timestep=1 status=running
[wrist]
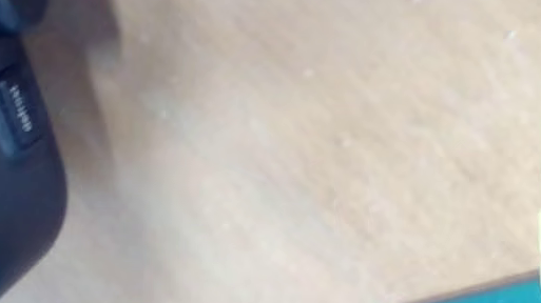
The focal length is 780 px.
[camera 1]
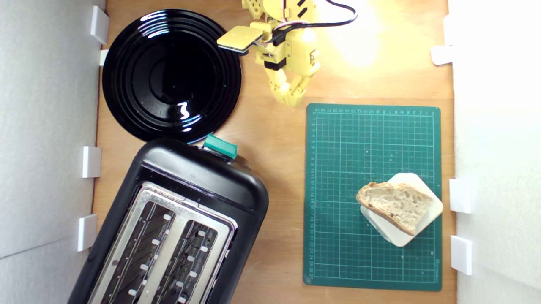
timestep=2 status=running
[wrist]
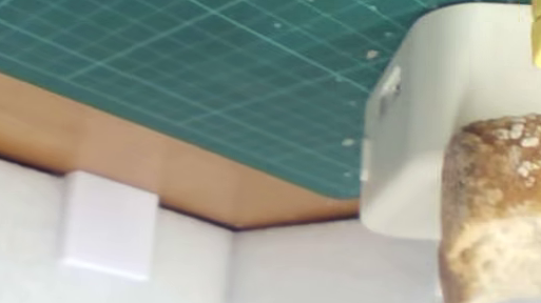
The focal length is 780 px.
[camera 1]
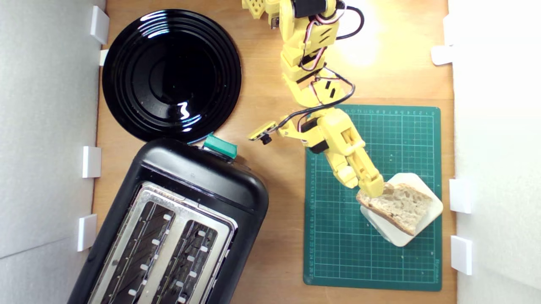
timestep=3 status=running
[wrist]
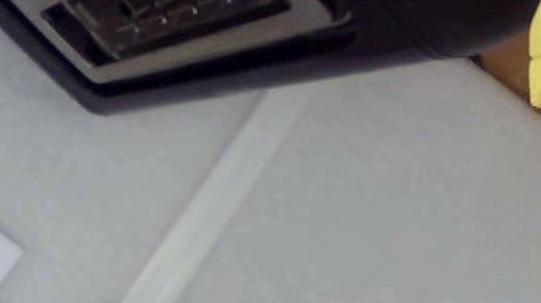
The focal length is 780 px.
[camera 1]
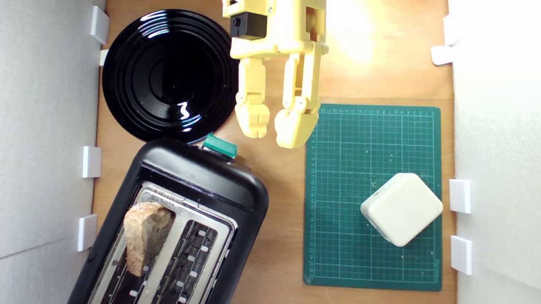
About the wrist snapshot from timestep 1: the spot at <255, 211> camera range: 13.2 inches.
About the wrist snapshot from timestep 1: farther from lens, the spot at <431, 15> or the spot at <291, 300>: The spot at <291, 300>.
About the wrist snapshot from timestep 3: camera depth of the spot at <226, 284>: 25.8 inches.
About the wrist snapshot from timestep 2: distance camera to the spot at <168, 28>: 12.9 inches.
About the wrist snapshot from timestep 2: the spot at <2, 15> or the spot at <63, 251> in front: The spot at <2, 15>.
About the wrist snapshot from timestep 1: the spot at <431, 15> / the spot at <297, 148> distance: 2.8 inches.
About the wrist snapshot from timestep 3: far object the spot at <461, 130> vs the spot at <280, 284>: The spot at <461, 130>.
